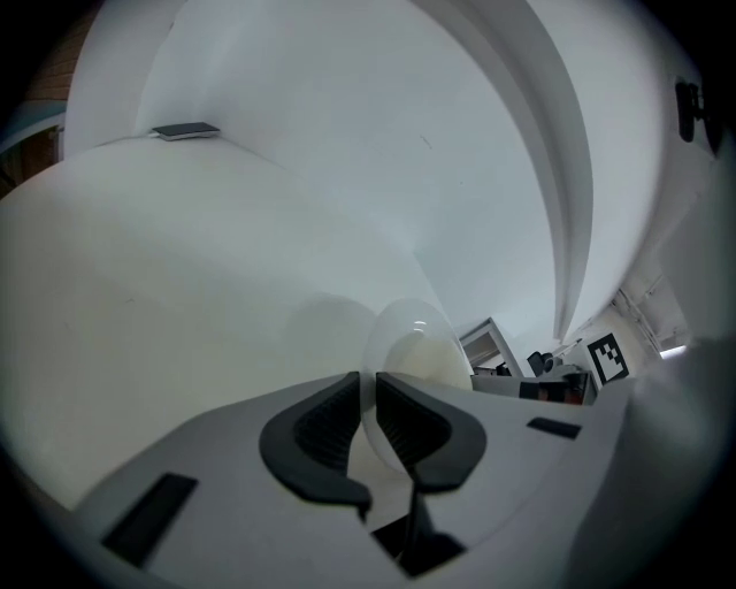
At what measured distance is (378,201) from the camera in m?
0.479

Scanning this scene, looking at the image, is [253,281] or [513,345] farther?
[513,345]

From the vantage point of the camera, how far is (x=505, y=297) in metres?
0.943

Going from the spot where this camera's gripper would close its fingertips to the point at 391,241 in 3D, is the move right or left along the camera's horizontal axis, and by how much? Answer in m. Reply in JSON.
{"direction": "right", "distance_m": 0.066}

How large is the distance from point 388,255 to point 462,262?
0.444 metres

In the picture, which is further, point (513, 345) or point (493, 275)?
point (513, 345)

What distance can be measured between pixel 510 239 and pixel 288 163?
0.878 meters

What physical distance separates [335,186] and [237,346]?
1.499 feet

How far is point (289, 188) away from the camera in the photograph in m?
0.325

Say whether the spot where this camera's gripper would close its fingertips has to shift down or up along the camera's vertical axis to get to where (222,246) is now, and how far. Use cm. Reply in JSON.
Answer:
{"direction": "up", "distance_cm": 9.9}

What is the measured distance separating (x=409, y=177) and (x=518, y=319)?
1575 millimetres

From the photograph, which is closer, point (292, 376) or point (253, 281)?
point (292, 376)

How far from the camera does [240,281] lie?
0.148m

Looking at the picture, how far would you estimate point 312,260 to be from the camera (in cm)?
23.8

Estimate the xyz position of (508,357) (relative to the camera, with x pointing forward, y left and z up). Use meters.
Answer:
(0.905, -0.922, -0.448)

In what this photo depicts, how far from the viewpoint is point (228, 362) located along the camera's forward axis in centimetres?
10.2

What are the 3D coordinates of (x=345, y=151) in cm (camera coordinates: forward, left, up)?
(36.9, 5.5, 34.7)

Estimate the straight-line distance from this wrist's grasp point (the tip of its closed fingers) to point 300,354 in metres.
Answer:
0.078

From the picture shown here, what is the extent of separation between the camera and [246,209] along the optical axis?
0.682 feet

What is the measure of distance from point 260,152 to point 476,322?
4.715 feet

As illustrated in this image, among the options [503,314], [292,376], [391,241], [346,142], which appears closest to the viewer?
[292,376]

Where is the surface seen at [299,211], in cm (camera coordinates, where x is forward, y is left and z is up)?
(29.5, 12.6, 14.5)

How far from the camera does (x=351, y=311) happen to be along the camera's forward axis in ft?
0.740

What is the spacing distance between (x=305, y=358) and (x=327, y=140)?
1.552 feet

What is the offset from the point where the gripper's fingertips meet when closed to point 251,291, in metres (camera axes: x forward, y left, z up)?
(0.040, 0.120, 0.051)

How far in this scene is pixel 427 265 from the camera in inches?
26.53

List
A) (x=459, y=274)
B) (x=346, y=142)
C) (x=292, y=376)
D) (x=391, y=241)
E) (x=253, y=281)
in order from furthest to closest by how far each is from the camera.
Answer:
(x=459, y=274) > (x=391, y=241) > (x=346, y=142) > (x=253, y=281) > (x=292, y=376)
